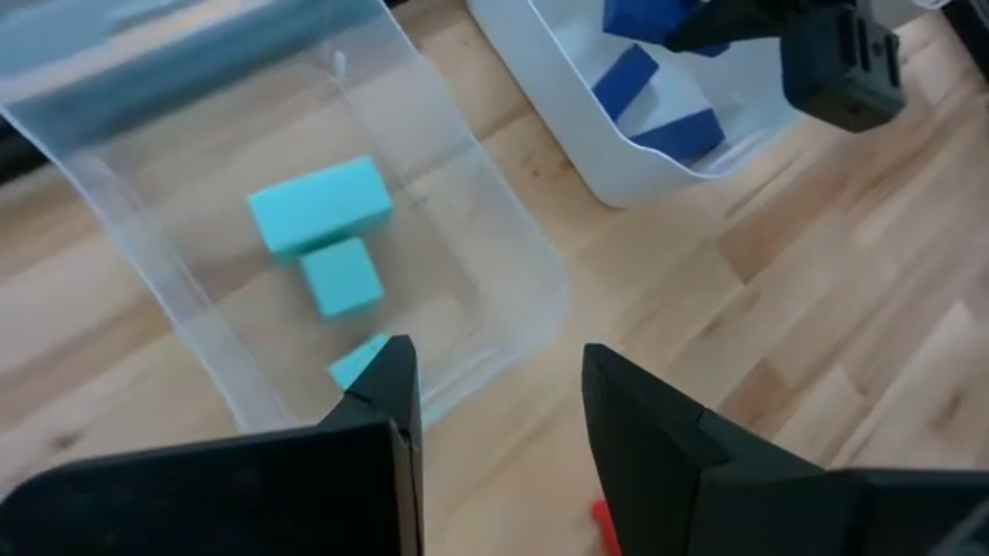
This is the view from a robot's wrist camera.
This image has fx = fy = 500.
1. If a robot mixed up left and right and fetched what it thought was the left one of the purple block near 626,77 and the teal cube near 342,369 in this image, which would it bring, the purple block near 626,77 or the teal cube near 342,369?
The purple block.
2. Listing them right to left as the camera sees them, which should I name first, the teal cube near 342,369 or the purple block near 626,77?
The purple block.
